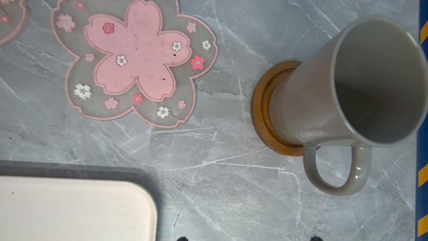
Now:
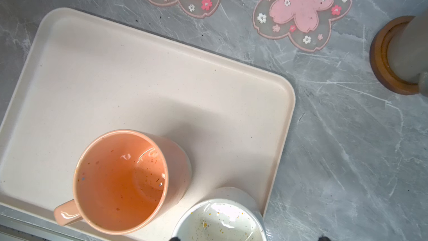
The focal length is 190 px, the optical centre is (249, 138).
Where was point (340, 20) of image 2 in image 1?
[207, 75]
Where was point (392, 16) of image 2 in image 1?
[271, 60]
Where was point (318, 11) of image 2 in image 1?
[172, 68]
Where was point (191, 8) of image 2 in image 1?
out of view
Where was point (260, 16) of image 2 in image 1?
[80, 88]
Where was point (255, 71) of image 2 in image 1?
[83, 183]
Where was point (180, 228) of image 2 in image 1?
out of view
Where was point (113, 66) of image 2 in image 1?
out of view
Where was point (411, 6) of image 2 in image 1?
[290, 44]
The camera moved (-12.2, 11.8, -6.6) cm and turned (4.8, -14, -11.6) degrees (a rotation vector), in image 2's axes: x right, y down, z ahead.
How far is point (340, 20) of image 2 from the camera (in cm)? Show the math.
Match in image 1: (207, 75)
Lens distortion: small, but non-square pixels can throw off triangulation
Depth ≈ 29.0 cm
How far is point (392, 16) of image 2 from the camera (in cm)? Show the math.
Match in image 1: (271, 60)
Lens distortion: small, but non-square pixels can throw off triangulation
Depth ≈ 29.1 cm
